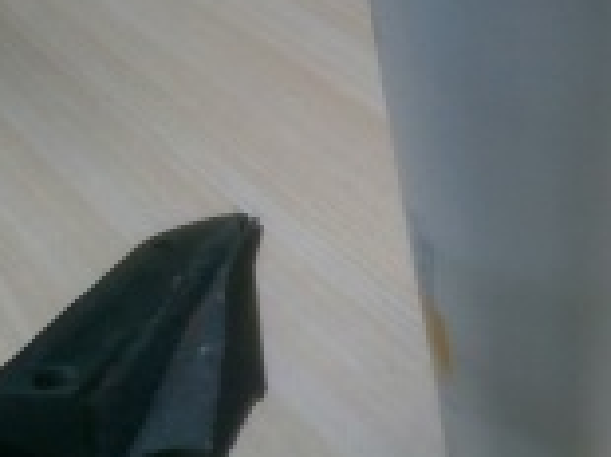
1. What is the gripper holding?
Nothing that can be seen.
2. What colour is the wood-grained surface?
The wood-grained surface is a pale beige.
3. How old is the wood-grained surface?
I can't tell how old the surface is from a photo.
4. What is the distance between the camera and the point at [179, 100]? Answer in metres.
About 0.29 meters from the camera.
